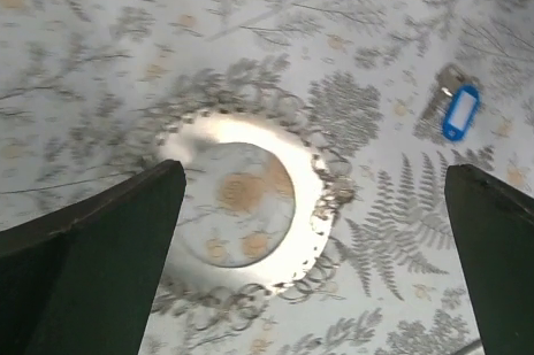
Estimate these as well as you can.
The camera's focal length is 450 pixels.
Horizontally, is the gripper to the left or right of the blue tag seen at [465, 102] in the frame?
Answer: left
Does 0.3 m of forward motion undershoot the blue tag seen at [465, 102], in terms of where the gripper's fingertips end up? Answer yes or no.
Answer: no
